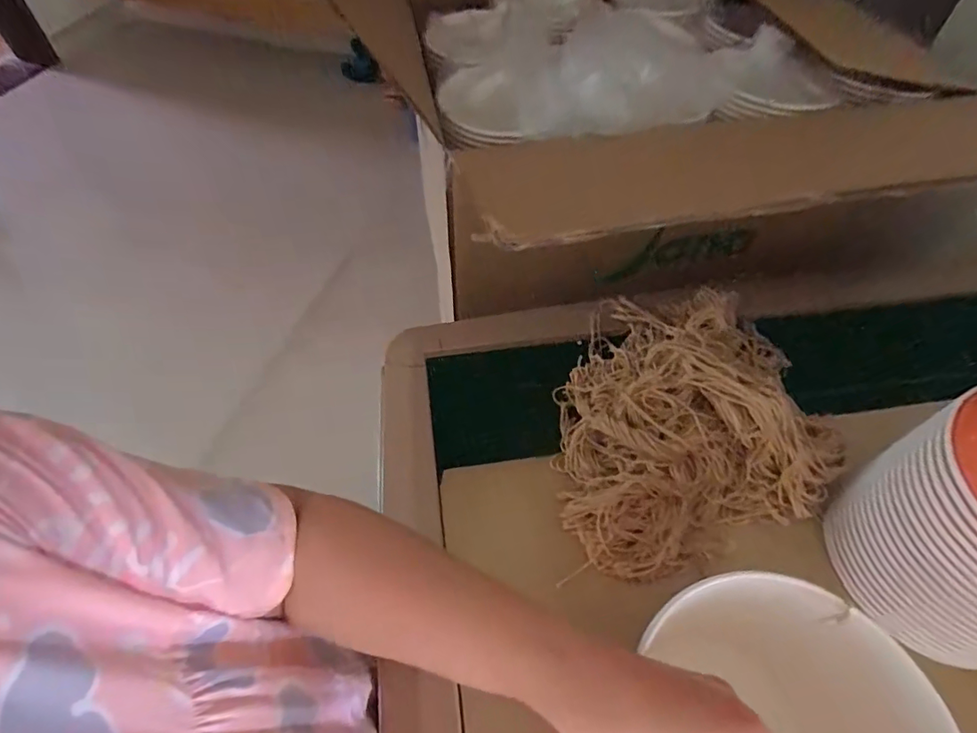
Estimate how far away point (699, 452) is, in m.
0.440
